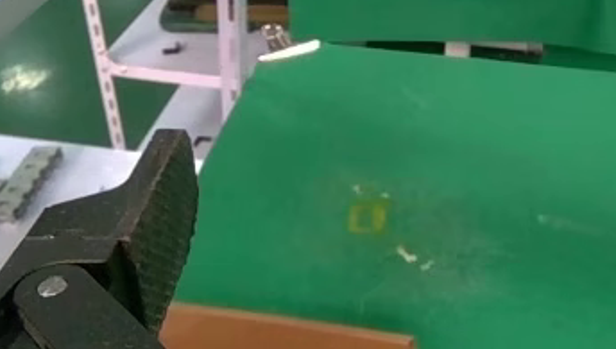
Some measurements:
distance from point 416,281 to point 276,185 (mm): 162
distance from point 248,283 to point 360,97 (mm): 267
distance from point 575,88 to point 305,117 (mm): 292
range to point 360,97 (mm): 804
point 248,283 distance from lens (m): 0.62
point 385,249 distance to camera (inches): 25
